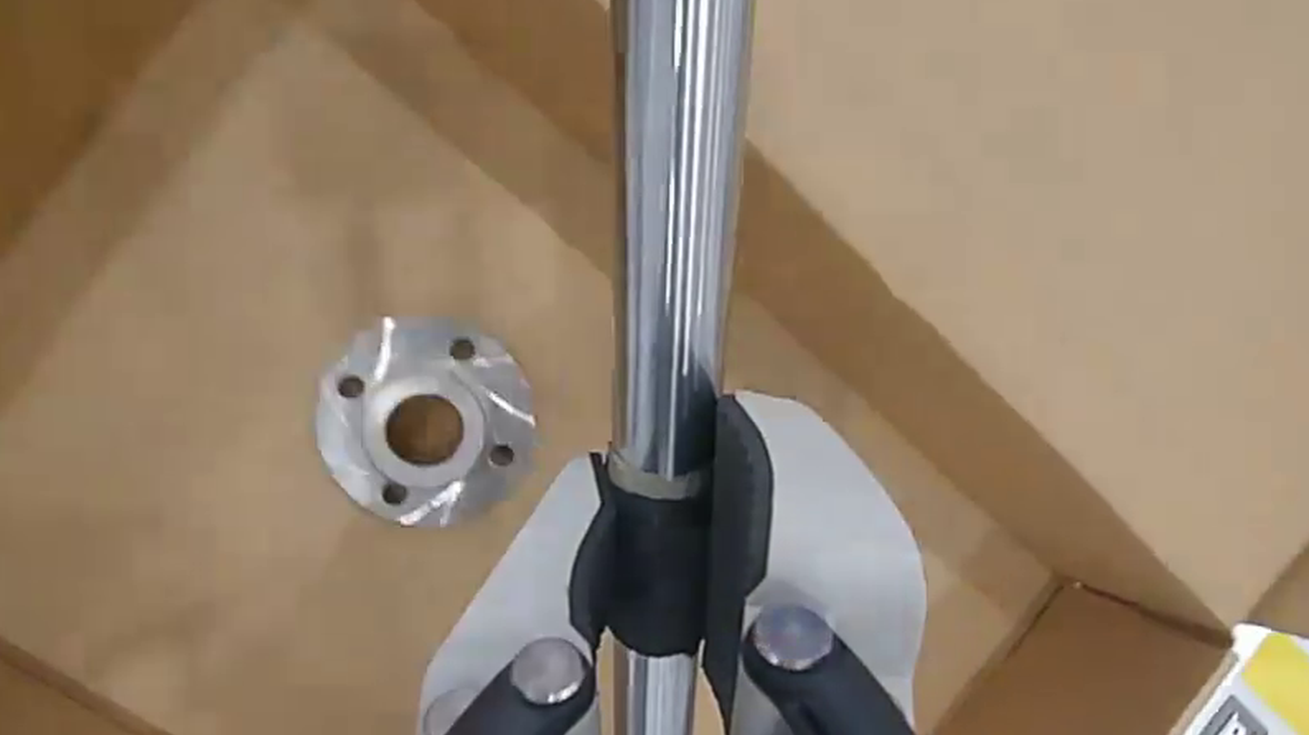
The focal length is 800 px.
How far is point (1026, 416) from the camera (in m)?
0.18
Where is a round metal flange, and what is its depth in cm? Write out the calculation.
Location: (427, 406)
Edges: (315, 421), (533, 421)
Size in pixels = 533 - 315 = 218 px
Real size: about 5.7 cm
Depth = focal length * real size / size in pixels = 800 * 5.7 / 218 = 20.9 cm
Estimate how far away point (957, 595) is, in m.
0.27
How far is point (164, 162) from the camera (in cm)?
19.9
